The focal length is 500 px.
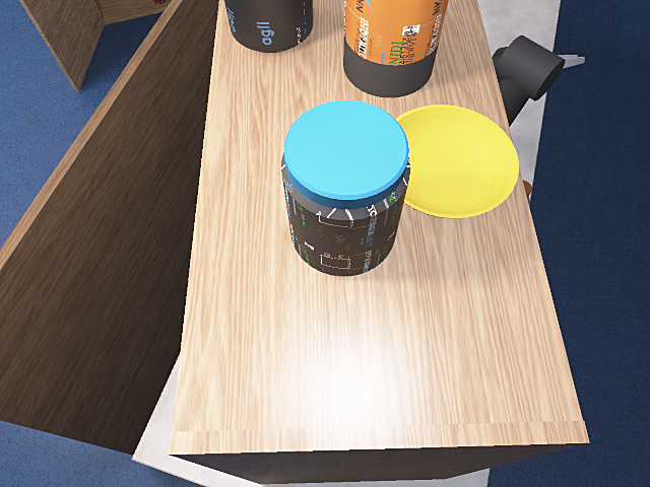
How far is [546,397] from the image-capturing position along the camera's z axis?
1.140 feet

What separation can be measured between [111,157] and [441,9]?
66.3 cm

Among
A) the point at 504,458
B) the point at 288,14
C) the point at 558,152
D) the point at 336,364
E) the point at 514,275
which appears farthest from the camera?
the point at 558,152

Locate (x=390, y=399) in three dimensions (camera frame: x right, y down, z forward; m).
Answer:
(0.045, 0.108, 0.348)

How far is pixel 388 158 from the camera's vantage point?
1.005 ft

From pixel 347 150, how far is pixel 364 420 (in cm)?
18.1

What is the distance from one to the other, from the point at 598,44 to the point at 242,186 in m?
2.207

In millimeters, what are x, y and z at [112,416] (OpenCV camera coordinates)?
(-480, 391, 1137)

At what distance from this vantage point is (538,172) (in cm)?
180.2

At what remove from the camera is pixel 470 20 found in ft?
1.724

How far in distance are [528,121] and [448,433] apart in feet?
2.988

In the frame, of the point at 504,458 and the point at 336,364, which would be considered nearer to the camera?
the point at 336,364

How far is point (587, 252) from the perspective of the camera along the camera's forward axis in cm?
165.3

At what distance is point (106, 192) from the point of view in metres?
0.891

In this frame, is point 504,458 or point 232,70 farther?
point 232,70

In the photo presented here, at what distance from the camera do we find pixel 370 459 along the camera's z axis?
0.403 meters

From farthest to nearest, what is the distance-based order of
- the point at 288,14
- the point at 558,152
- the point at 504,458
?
the point at 558,152 > the point at 288,14 > the point at 504,458

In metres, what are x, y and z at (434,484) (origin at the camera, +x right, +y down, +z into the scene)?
(0.164, 0.362, 0.756)

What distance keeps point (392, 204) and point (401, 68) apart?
18.7 centimetres

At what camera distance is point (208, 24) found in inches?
42.80

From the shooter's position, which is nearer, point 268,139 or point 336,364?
point 336,364

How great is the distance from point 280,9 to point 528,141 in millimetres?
756

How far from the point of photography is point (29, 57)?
2108 mm
